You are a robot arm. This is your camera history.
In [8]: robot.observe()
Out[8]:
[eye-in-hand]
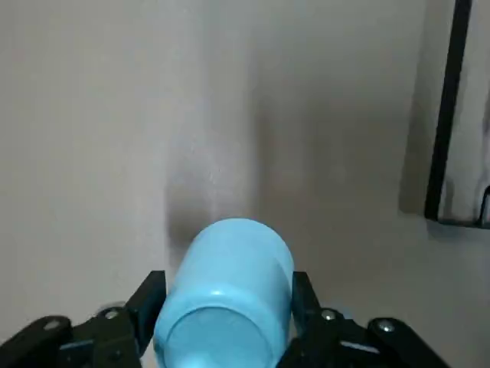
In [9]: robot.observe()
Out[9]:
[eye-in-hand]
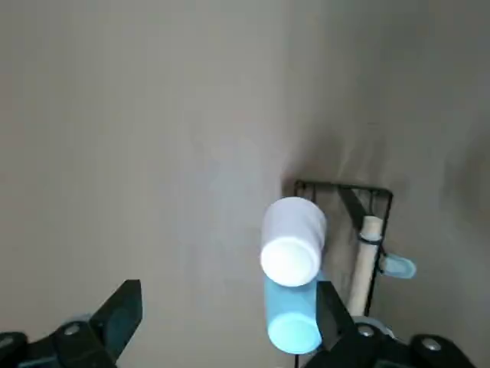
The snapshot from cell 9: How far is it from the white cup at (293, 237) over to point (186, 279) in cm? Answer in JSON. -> {"estimate_cm": 28.1}
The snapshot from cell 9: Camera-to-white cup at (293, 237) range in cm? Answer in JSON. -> {"estimate_cm": 27.2}
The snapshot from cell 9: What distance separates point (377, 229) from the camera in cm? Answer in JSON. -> {"estimate_cm": 24.3}
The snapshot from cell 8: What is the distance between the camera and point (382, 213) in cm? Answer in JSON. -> {"estimate_cm": 18.5}
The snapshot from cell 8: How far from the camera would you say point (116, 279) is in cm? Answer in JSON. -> {"estimate_cm": 20.3}
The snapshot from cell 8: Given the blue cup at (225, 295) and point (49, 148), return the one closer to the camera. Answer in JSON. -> {"estimate": "blue cup at (225, 295)"}
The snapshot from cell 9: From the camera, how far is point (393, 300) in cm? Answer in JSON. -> {"estimate_cm": 44.5}
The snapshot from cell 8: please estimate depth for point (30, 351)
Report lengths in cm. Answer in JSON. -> {"estimate_cm": 8.6}
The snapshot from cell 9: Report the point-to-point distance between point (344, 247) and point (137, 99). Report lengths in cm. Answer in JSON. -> {"estimate_cm": 37.1}
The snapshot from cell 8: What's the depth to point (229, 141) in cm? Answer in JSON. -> {"estimate_cm": 18.7}
